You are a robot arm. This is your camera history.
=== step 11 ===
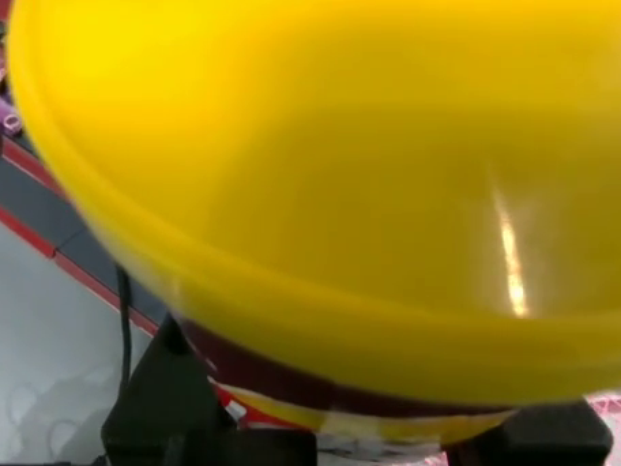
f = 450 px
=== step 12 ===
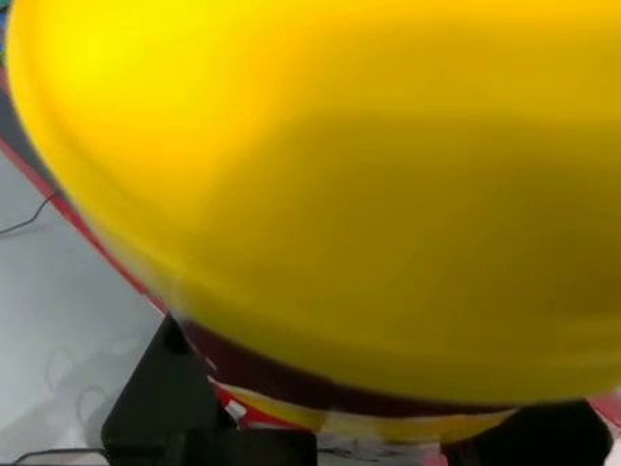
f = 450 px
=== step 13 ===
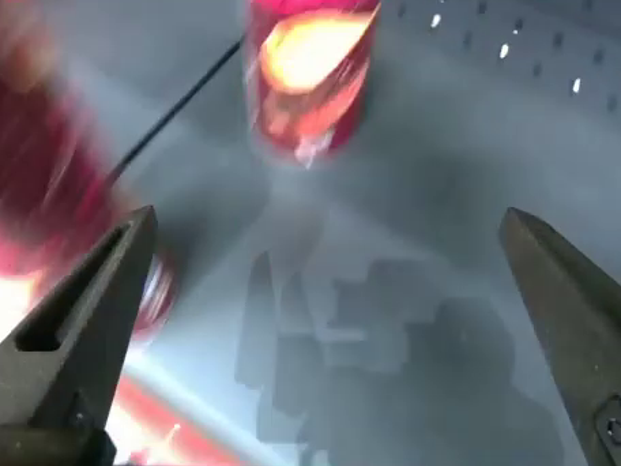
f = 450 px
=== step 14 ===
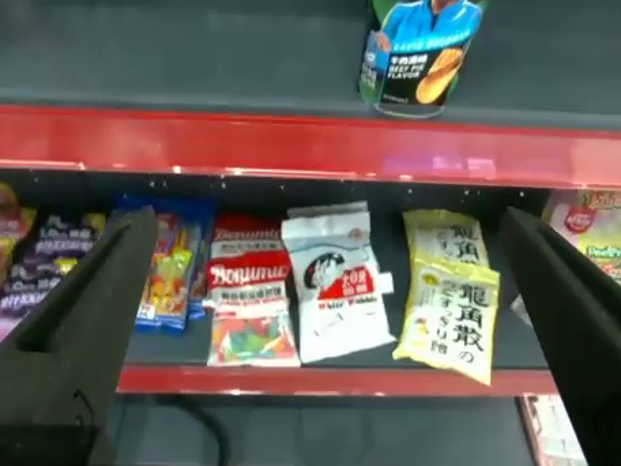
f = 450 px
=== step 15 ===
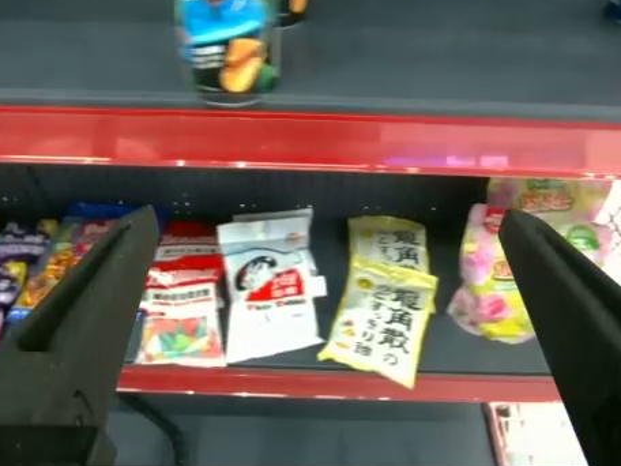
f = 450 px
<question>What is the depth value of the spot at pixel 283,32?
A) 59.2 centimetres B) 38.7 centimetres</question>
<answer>B</answer>
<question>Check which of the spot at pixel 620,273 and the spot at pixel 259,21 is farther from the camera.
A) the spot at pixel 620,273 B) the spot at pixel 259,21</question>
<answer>A</answer>
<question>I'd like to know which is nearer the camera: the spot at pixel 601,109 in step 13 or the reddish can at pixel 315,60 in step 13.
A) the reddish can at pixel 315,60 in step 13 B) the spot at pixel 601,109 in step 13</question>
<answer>A</answer>
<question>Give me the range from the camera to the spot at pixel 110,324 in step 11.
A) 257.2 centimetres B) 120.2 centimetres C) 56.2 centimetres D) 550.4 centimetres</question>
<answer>B</answer>
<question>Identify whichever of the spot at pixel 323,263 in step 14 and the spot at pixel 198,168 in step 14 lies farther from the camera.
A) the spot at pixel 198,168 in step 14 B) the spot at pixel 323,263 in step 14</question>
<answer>B</answer>
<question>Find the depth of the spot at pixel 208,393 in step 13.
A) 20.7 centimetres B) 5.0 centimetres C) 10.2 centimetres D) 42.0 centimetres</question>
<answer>A</answer>
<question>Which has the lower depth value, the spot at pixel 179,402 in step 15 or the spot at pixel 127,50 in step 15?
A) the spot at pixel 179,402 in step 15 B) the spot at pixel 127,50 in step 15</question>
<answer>B</answer>
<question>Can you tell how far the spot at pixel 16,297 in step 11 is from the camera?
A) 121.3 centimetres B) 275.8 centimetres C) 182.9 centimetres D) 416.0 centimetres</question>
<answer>A</answer>
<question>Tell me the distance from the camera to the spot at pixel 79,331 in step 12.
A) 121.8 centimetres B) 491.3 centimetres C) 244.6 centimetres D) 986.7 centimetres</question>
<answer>A</answer>
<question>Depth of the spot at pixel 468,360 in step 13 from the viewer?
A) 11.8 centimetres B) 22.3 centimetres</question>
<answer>B</answer>
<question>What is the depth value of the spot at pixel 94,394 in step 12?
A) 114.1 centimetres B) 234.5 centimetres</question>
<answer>A</answer>
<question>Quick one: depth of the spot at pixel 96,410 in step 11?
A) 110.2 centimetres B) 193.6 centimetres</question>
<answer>A</answer>
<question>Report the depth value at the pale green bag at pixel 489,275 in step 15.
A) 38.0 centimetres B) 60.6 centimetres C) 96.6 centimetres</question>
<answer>B</answer>
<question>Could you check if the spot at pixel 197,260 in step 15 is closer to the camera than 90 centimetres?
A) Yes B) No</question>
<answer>A</answer>
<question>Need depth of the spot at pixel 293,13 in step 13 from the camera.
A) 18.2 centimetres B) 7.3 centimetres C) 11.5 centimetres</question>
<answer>A</answer>
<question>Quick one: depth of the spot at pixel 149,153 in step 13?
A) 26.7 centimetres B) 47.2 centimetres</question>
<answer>A</answer>
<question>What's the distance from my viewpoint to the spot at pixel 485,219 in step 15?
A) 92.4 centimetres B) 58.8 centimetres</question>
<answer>B</answer>
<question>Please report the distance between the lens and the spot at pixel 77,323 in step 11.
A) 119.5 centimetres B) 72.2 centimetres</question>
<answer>A</answer>
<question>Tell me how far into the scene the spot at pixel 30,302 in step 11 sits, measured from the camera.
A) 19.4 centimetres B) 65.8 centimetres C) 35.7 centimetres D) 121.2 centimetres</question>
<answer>D</answer>
